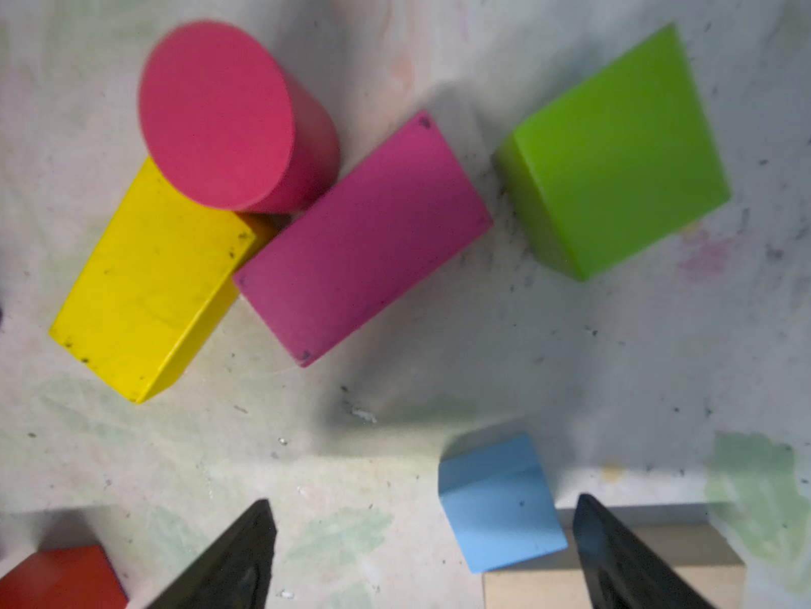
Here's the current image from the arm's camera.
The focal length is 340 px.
If you subtract the horizontal image position of the blue block near <493, 489> from that of the pink cylinder near <240, 136>, measured from the left edge, is the result positive?
No
In the image, which direction should the green cube near <609, 166> be nudged to increase its distance from the yellow brick near <152, 295>, left or right?
Right
Quick one: tapping the green cube near <609, 166> to move it farther from the pink block near <402, 214>. right or left side, as seen in the image?
Left
If the image were spun half a turn in its own plane, would the blue block near <493, 489> lie to the left or right of the yellow brick near <152, 295>?
Left
Rebuilding this photo as paper cutout layers, should the green cube near <609, 166> be placed in front of the blue block near <493, 489>?
Yes
